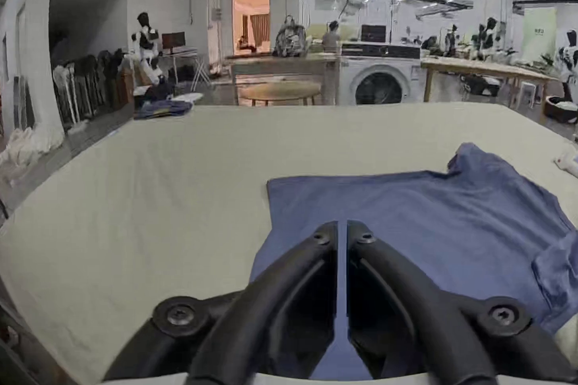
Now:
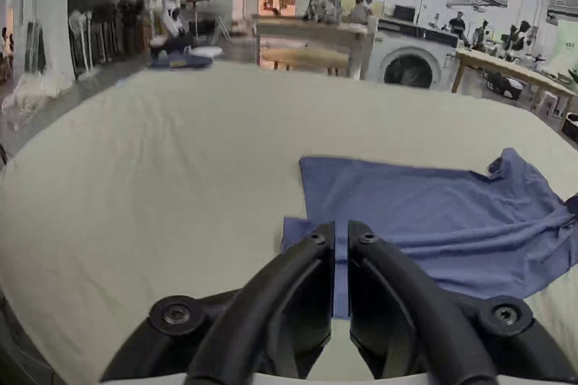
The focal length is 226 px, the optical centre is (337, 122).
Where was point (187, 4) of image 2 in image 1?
[164, 51]
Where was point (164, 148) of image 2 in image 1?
[155, 185]
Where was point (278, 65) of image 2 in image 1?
[256, 102]
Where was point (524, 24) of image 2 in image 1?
[491, 20]
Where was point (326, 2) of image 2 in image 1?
[292, 35]
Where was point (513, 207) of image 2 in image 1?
[474, 197]
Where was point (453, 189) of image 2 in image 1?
[409, 189]
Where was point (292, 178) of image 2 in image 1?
[262, 199]
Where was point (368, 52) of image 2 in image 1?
[338, 77]
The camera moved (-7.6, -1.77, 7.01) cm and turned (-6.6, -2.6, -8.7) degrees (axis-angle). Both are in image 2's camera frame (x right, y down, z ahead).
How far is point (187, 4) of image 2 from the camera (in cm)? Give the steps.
Same point in image 1: (164, 51)
Lens distortion: too large to triangulate
Estimated depth ≈ 394.5 cm
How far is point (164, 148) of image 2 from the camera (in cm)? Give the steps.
Same point in image 1: (155, 185)
Lens distortion: too large to triangulate
Estimated depth ≈ 37.7 cm
